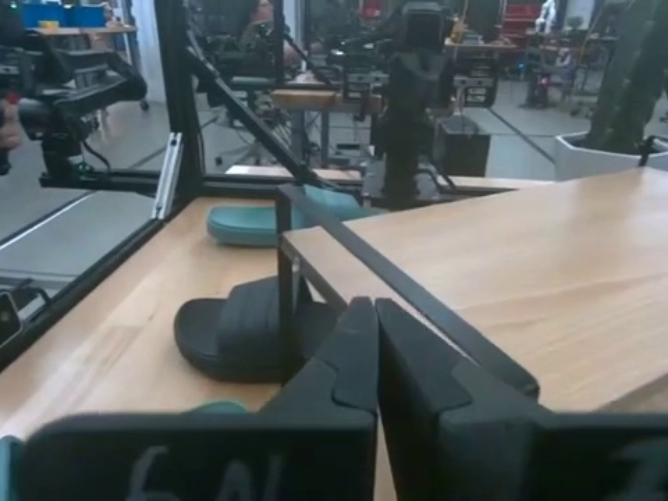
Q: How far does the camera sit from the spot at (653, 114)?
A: The spot at (653, 114) sits about 56 centimeters away.
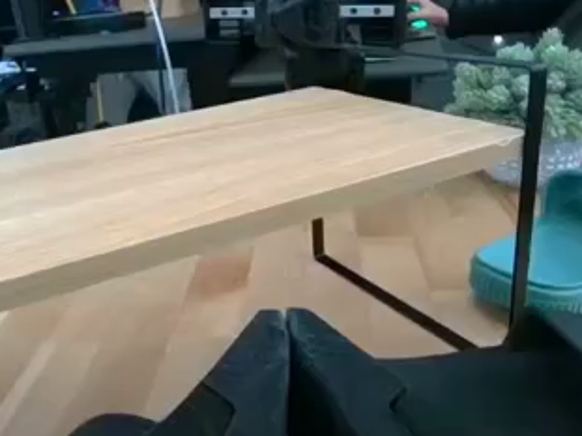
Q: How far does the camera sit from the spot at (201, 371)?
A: The spot at (201, 371) sits about 41 centimeters away.
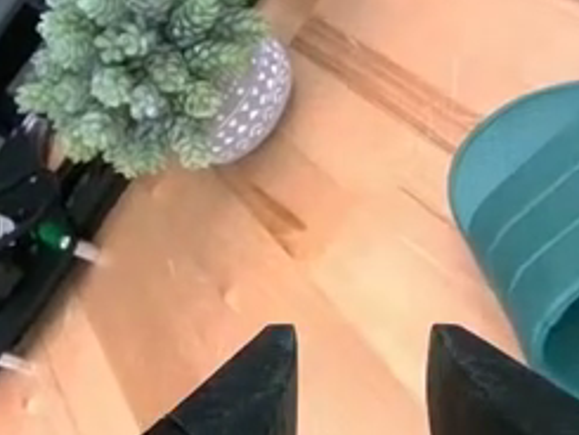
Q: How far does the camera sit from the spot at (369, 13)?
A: The spot at (369, 13) sits about 47 centimeters away.
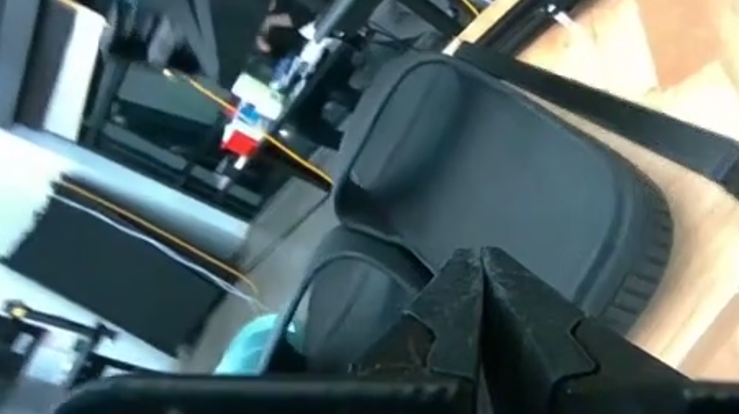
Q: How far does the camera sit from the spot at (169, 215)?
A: The spot at (169, 215) sits about 507 centimeters away.
